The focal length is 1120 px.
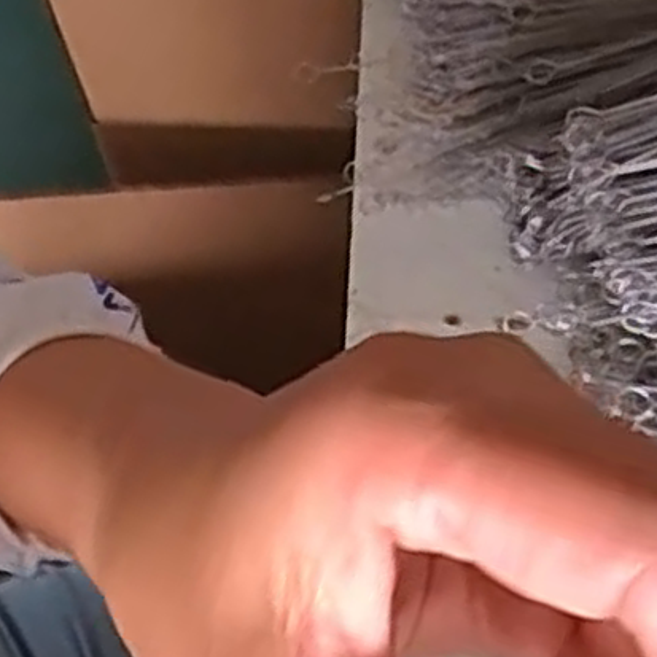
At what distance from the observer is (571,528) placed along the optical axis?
0.128 m

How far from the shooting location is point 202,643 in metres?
0.162

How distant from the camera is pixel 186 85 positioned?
2.673 feet

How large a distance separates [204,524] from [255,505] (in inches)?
0.48

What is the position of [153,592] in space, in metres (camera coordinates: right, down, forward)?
(-0.026, 0.040, 0.172)

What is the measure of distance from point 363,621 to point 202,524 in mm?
28

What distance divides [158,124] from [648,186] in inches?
23.11

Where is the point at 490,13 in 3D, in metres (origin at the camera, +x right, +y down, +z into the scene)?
(0.065, -0.127, 0.443)

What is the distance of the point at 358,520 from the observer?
14.6cm

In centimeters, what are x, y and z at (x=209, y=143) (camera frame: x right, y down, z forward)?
(-9.3, -14.4, 86.3)

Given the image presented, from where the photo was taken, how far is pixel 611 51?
0.424m

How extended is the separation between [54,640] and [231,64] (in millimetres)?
470

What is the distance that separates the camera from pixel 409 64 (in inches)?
17.46

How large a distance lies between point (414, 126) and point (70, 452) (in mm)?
266

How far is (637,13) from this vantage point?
0.432m

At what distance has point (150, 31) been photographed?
2.569ft

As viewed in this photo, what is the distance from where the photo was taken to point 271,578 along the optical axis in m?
0.153
